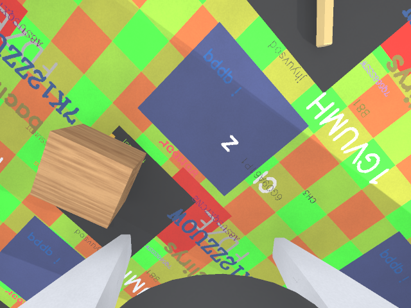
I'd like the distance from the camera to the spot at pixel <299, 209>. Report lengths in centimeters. roughly 13.9 centimeters
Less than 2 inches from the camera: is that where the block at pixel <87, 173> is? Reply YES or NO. NO
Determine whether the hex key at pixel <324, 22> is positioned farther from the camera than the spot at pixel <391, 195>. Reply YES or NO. NO
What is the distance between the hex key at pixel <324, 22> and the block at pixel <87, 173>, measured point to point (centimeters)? roughly 12.9 centimeters
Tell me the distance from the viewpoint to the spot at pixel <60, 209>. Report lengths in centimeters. roughly 13.0 centimeters
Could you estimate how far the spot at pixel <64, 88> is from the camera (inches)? roughly 4.5 inches
